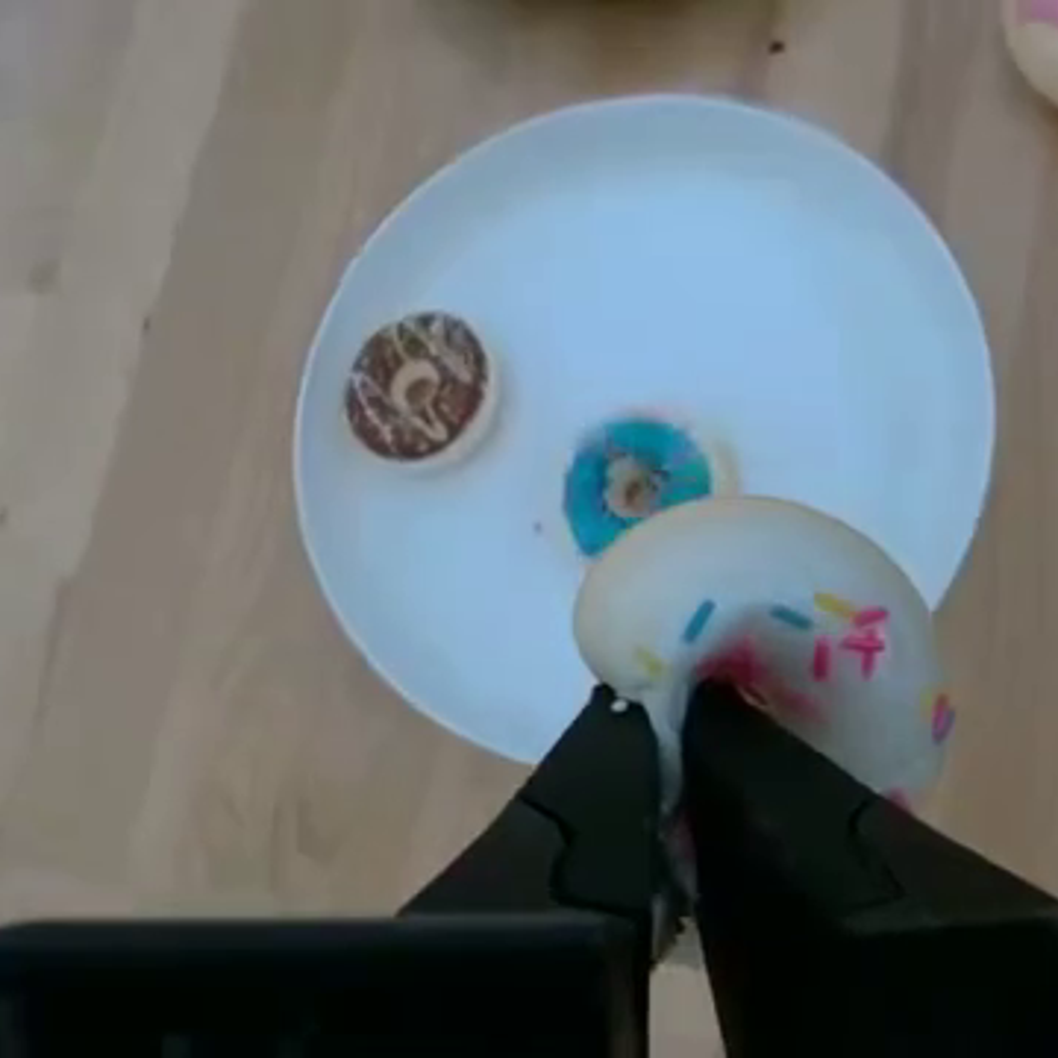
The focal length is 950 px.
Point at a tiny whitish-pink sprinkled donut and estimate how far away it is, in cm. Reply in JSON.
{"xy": [777, 653], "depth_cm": 10.1}
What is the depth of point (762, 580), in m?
0.101
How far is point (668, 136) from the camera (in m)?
0.286
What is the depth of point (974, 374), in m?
0.251
